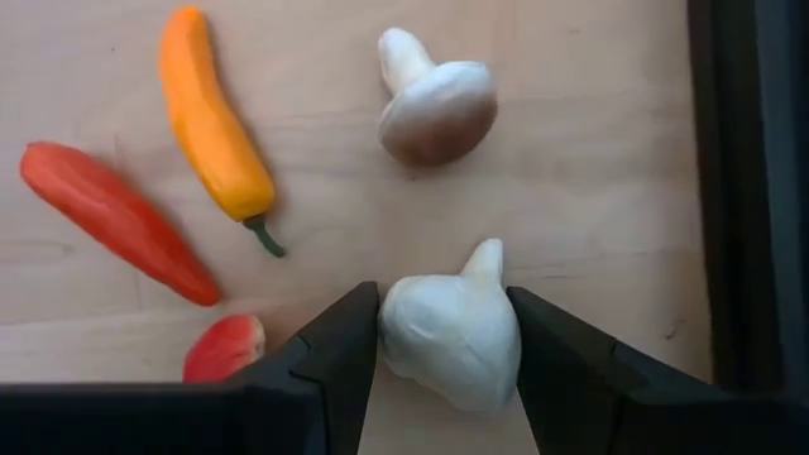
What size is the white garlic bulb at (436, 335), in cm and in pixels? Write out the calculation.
Real size ≈ 3.2 cm
Opposite edges: (382, 346), (516, 320)
Apparent size = sqrt((516 - 382)^2 + (346 - 320)^2) = 136 px
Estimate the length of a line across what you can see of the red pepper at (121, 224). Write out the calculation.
Real size ≈ 1.4 cm
Opposite edges: (106, 245), (143, 197)
Apparent size = sqrt((143 - 106)^2 + (245 - 197)^2) = 61 px
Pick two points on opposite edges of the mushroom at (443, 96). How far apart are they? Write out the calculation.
Real size ≈ 2.1 cm
Opposite edges: (393, 96), (494, 96)
Apparent size = 494 - 393 = 101 px
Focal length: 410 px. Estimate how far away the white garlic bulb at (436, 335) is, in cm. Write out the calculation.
Distance from the camera = focal length * real size / apparent size = 410 * 3.2 / 136 = 9.6 cm
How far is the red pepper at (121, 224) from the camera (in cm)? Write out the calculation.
Distance from the camera = focal length * real size / apparent size = 410 * 1.4 / 61 = 9.4 cm
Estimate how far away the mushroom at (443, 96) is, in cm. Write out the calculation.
Distance from the camera = focal length * real size / apparent size = 410 * 2.1 / 101 = 8.5 cm
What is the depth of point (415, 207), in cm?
10.9
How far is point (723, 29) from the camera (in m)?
0.10
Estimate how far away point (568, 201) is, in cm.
11.0
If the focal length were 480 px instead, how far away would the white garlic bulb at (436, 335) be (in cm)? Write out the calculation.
Distance from the camera = focal length * real size / apparent size = 480 * 3.2 / 136 = 11.3 cm
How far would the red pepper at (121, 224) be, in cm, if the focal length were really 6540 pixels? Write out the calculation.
Distance from the camera = focal length * real size / apparent size = 6540 * 1.4 / 61 = 150.1 cm
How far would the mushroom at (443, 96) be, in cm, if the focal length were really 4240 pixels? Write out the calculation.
Distance from the camera = focal length * real size / apparent size = 4240 * 2.1 / 101 = 88.2 cm
